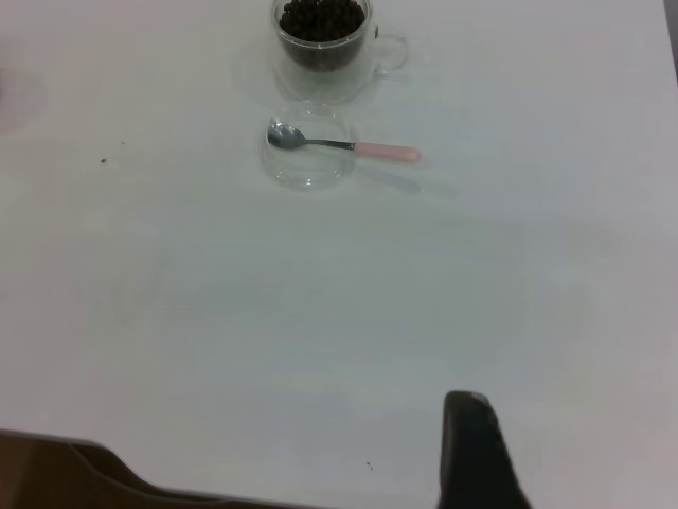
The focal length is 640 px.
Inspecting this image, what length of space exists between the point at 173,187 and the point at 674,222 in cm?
41.7

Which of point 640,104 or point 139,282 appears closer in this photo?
point 139,282

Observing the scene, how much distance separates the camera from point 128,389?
0.475m

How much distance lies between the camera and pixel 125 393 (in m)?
0.473

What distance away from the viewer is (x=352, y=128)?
1.910 feet

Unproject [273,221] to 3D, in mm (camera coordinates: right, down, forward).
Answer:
(-50, -33, 539)

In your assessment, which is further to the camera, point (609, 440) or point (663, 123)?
point (663, 123)

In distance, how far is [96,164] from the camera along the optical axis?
1.866ft

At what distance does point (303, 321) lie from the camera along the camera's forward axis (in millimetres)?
496

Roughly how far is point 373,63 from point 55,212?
31.8cm

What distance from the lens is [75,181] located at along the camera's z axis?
561 mm

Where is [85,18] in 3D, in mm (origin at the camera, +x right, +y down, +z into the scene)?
(-249, -242, 652)

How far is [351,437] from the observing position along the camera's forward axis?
45.5 centimetres

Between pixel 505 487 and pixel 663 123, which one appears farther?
pixel 663 123

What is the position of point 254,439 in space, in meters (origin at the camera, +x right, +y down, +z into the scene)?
(-0.056, 0.126, 0.456)

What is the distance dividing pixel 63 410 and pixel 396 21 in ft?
1.522

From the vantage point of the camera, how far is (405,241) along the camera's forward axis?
1.730ft

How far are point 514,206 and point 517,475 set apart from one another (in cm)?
21.7

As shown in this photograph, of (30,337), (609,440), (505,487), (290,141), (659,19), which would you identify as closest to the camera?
(505,487)

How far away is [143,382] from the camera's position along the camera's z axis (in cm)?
47.7

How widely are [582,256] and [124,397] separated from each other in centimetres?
36.8

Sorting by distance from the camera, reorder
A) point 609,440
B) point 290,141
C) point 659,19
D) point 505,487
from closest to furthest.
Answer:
point 505,487
point 609,440
point 290,141
point 659,19

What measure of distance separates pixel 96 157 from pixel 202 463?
0.288m
